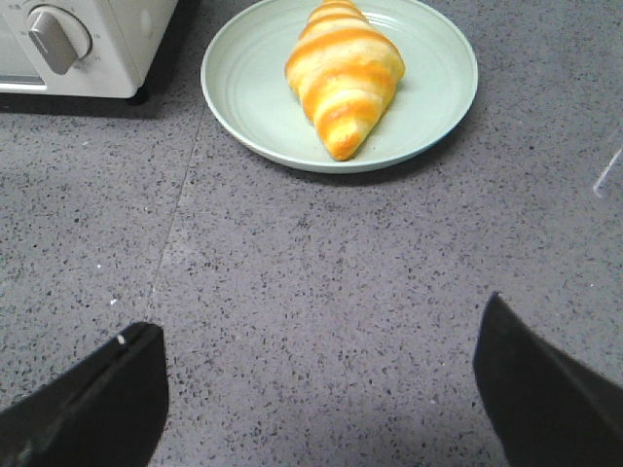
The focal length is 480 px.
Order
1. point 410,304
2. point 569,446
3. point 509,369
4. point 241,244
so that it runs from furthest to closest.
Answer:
point 241,244
point 410,304
point 509,369
point 569,446

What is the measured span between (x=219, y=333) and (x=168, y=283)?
45 mm

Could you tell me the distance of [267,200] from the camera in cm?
31.7

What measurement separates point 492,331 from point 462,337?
0.166 m

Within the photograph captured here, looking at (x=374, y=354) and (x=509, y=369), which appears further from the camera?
(x=374, y=354)

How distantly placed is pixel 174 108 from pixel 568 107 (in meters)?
0.294

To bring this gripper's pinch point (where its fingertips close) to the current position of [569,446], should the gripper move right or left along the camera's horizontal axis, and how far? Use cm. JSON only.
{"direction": "right", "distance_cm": 3.9}

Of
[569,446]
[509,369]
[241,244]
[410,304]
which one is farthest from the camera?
[241,244]

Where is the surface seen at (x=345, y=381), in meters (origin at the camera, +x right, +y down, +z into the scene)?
(0.019, 0.083, 0.249)

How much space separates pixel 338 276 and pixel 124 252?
13.3 centimetres

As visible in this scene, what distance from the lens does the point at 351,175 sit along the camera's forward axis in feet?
1.070

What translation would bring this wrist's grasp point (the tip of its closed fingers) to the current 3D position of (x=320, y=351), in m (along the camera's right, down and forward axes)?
(0.004, 0.038, 0.141)

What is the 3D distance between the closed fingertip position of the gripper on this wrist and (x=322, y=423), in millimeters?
139

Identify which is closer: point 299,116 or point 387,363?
point 387,363

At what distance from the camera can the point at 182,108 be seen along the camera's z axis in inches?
14.51

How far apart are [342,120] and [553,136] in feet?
0.500

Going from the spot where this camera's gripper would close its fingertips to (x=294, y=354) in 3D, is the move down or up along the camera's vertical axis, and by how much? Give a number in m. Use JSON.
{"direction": "down", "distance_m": 0.039}

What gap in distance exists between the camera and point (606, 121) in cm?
34.6

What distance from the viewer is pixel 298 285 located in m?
0.280

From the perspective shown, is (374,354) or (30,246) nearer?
(374,354)

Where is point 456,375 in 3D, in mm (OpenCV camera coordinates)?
(76, 79, 249)

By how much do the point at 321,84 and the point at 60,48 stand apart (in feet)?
0.528

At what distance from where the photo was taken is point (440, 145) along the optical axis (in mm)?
339

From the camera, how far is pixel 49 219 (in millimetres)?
313

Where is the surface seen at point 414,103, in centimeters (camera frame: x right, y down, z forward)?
(7.8, -8.8, 35.6)

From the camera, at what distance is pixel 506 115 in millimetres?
353

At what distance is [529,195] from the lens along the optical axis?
1.022 feet
